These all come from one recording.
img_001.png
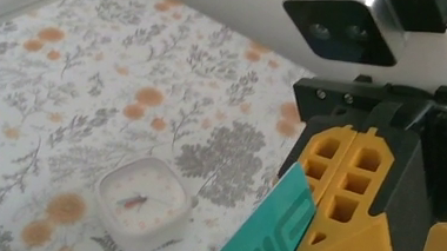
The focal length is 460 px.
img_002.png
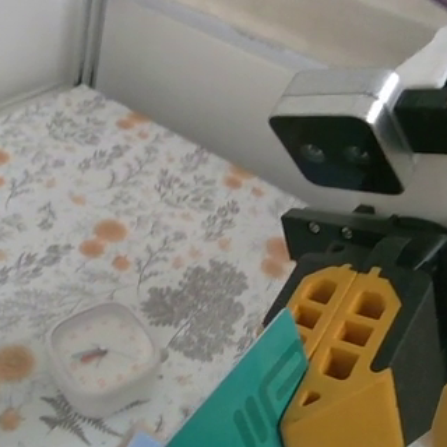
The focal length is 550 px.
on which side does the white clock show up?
left
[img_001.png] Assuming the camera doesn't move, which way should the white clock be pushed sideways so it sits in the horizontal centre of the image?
right
